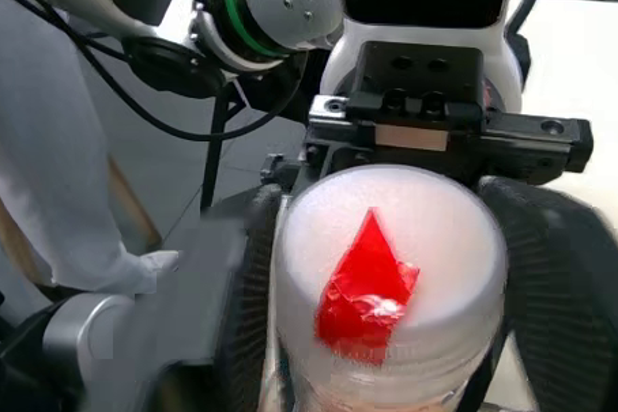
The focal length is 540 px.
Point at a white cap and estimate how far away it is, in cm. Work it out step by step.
Pixel: (441, 230)
Edge pixels: (390, 166), (390, 405)
Apparent span = 405 − 166 = 239 px
Real span ≈ 4.2 cm
Distance = focal length × real span ÷ apparent span = 540 × 4.2 ÷ 239 = 9.5 cm
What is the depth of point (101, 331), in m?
0.42
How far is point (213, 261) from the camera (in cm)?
6.8
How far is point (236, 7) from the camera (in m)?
0.28
